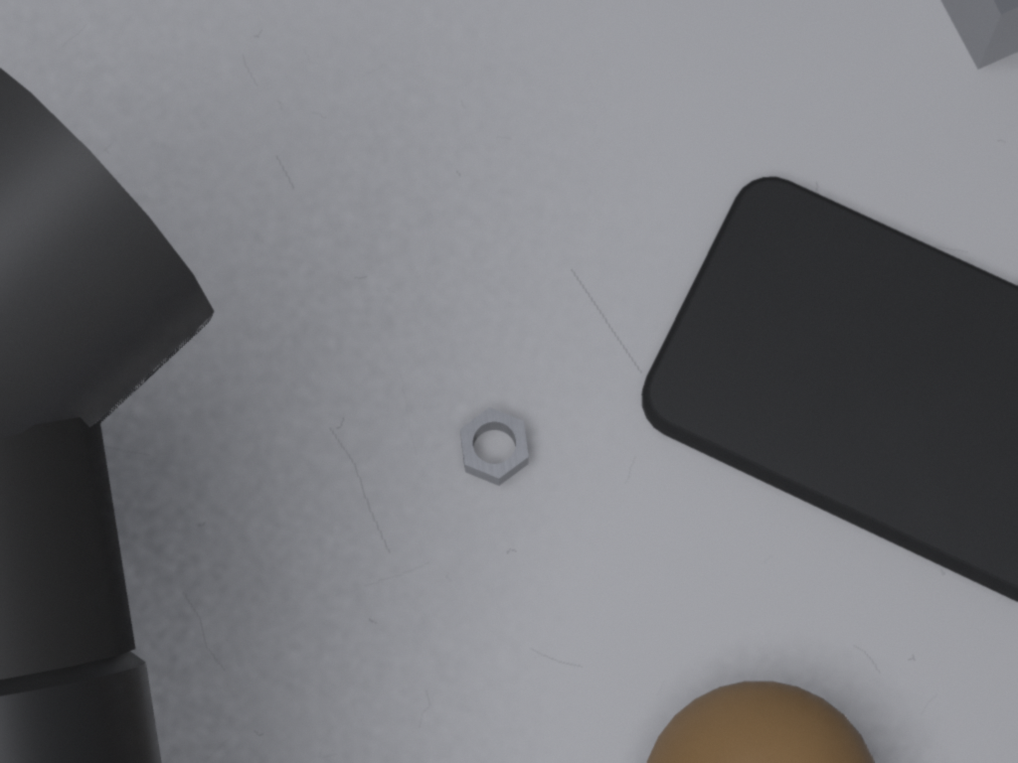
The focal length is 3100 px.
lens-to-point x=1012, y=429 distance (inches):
30.6
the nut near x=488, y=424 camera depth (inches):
30.6
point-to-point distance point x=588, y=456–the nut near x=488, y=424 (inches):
1.1
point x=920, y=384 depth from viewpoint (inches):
30.7
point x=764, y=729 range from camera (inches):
28.0
